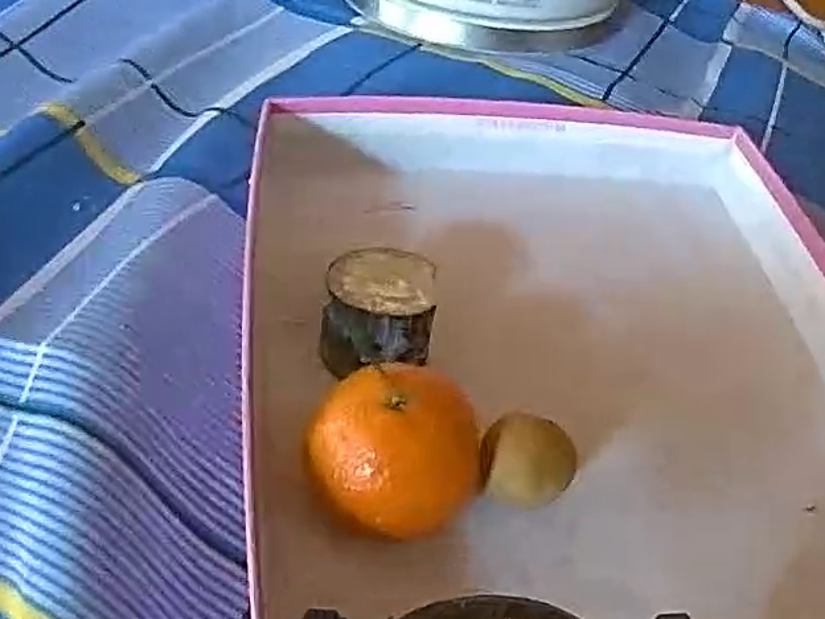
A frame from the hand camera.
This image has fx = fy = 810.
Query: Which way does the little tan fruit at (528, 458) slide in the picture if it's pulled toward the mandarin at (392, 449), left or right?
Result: left
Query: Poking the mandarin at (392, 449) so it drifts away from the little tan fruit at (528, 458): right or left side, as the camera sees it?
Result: right
